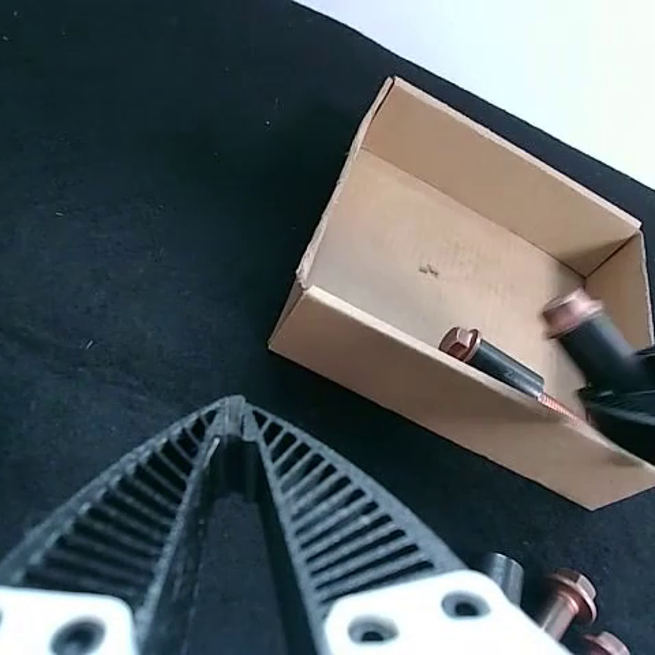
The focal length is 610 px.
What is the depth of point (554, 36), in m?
0.439
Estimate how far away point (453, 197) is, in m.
0.371
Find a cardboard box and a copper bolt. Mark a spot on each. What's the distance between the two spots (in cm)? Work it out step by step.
Cardboard box: at (448, 228), depth ~ 34.9 cm
Copper bolt: at (572, 601), depth ~ 21.6 cm
Gap in the image plane ~ 15.2 cm
Depth gap = 34.9 - 21.6 = 13.3 cm
Total distance = sqrt(gap in the image plane**2 + depth gap**2) = sqrt(15.2**2 + 13.3**2) = 20.2 cm
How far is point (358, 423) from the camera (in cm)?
23.5
